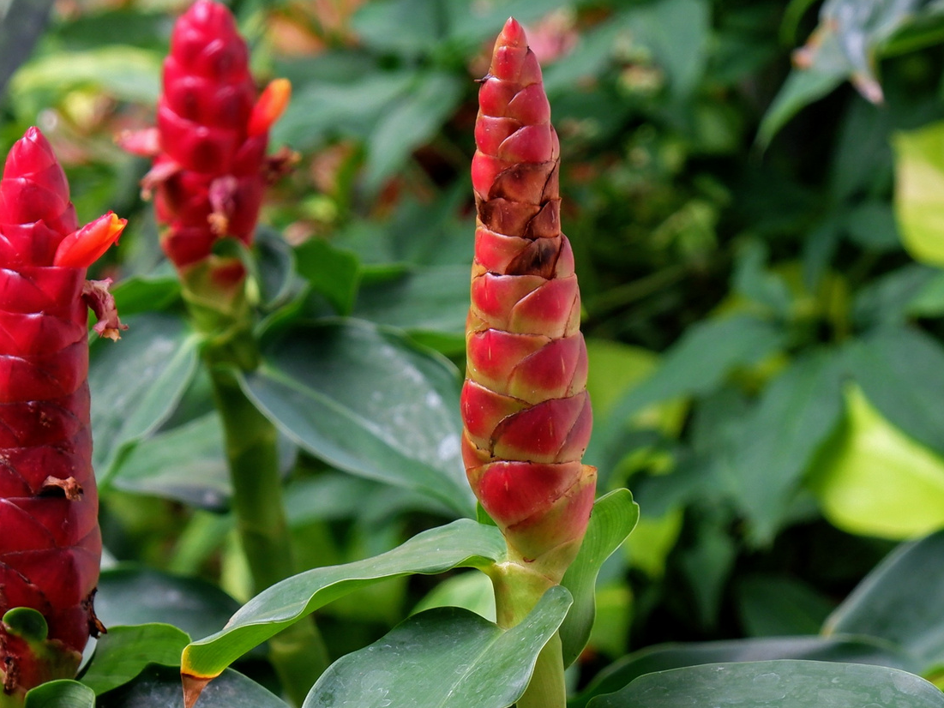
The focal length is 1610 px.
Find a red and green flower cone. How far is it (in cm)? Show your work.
Pixel: (38, 422)
Opposite edges: (21, 693), (42, 137)
Size in pixels = √((42 − 21)² + (693 − 137)²) = 556 px
Physical size ≈ 13.6 cm
Depth = focal length × physical size / size in pixels = 1610 × 13.6 / 556 = 39.4 cm
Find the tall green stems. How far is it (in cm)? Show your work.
Pixel: (255, 477)
Opposite edges: (205, 264), (298, 706)
Size in pixels = √((298 − 205)² + (706 − 264)²) = 452 px
Physical size ≈ 14.9 cm
Depth = focal length × physical size / size in pixels = 1610 × 14.9 / 452 = 53.1 cm
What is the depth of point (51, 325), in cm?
38.6
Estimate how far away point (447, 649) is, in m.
0.389
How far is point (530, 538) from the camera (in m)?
0.384
